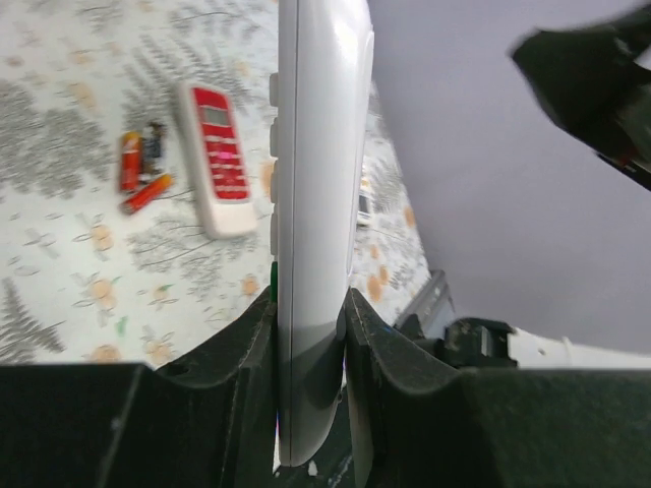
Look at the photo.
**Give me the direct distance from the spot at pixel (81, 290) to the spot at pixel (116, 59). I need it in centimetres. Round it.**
around 17 cm

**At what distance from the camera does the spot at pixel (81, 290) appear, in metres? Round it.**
around 0.24 m

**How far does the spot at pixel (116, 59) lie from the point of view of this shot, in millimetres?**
around 289 mm

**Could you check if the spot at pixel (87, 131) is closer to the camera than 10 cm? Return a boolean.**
false

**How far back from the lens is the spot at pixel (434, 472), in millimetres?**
around 45 mm

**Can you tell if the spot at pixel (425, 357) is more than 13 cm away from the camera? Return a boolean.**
false

